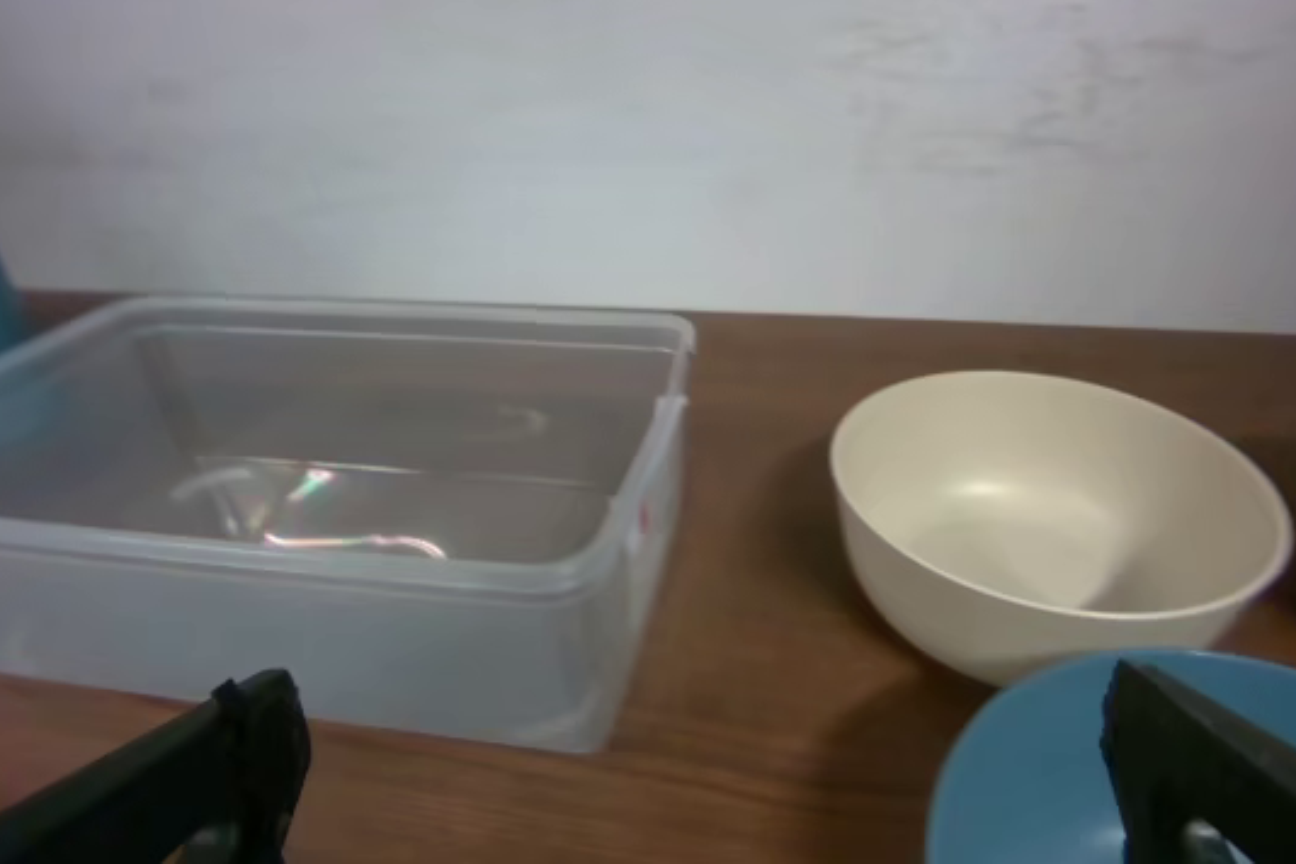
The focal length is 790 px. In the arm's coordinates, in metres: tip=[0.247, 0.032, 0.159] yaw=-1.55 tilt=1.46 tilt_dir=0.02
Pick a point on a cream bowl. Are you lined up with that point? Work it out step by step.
Cream bowl: at (1066, 527)
Where the gripper would land if lowered straight down: below the image
Offset right in the image ~ 0.179 m
Offset up in the image ~ 0.239 m
Image right, in the arm's axes = (cos(yaw), sin(yaw)) = (cos(-1.55), sin(-1.55)) = (0.021, -1.000)
Image up, in the arm's axes = (-sin(yaw), cos(yaw)) = (1.000, 0.021)
Move = offset right * image right + offset up * image up = 0.179 * (0.021, -1.000) + 0.239 * (1.000, 0.021) = (0.243, -0.174) m
Goal = tip + move = (0.247, 0.032) + (0.243, -0.174) = (0.490, -0.142) m
Distance to move = sqrt(0.243**2 + (-0.174)**2) = 0.299 m
Lined up (within 0.02 m)? 0.299 >= 0.02, so no
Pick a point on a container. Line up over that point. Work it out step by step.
Container: at (343, 491)
Where the gripper would land if lowered straight down: below the image
Offset right in the image ~ -0.197 m
Offset up in the image ~ 0.292 m
Image right, in the arm's axes = (cos(yaw), sin(yaw)) = (cos(-1.55), sin(-1.55)) = (0.021, -1.000)
Image up, in the arm's axes = (-sin(yaw), cos(yaw)) = (1.000, 0.021)
Move = offset right * image right + offset up * image up = -0.197 * (0.021, -1.000) + 0.292 * (1.000, 0.021) = (0.288, 0.203) m
Goal = tip + move = (0.247, 0.032) + (0.288, 0.203) = (0.535, 0.235) m
Distance to move = sqrt(0.288**2 + 0.203**2) = 0.352 m
Lined up already (within 0.02 m)? 0.352 >= 0.02, so no
